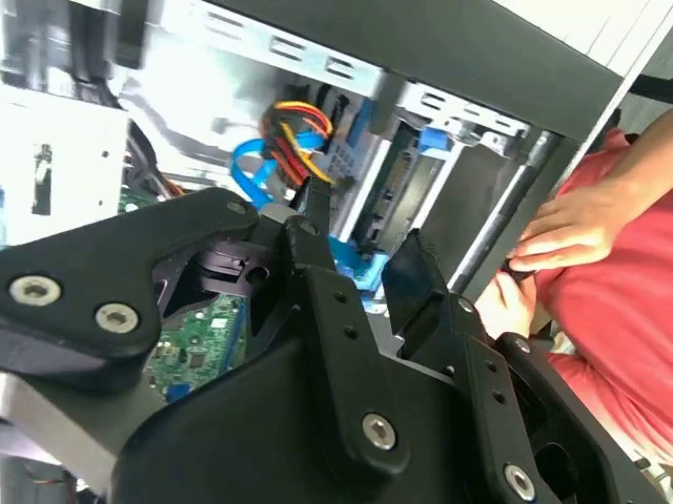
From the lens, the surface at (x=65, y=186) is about 14.8 centimetres away.
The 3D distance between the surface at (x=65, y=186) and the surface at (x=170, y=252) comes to 9.4 centimetres.
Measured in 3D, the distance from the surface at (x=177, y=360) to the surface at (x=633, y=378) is 72.1 centimetres.
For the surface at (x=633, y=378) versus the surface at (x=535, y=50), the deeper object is the surface at (x=633, y=378).
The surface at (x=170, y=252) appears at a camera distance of 8.3 centimetres.
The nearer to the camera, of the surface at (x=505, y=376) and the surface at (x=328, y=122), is the surface at (x=505, y=376).
